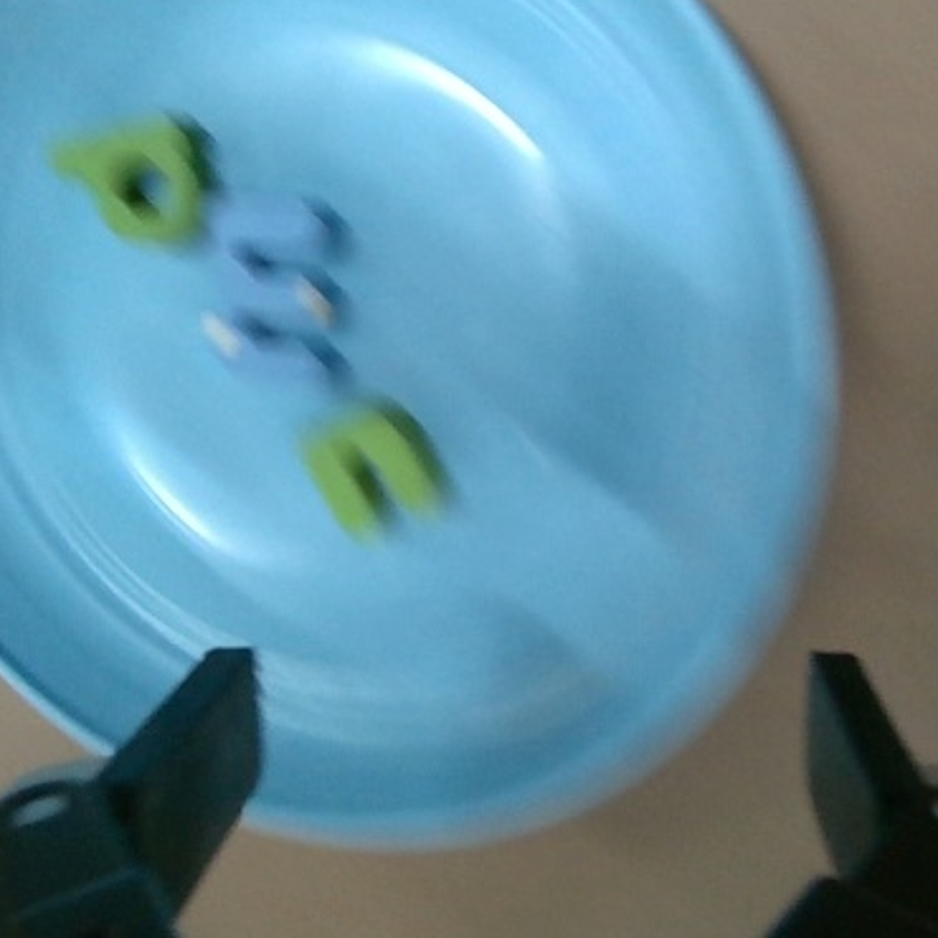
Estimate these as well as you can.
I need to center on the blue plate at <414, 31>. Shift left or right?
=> left
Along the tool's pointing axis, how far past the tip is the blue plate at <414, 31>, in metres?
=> roughly 0.020 metres
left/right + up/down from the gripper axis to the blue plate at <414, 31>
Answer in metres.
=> left 0.021 metres and up 0.116 metres
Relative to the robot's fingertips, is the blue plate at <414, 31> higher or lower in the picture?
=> higher
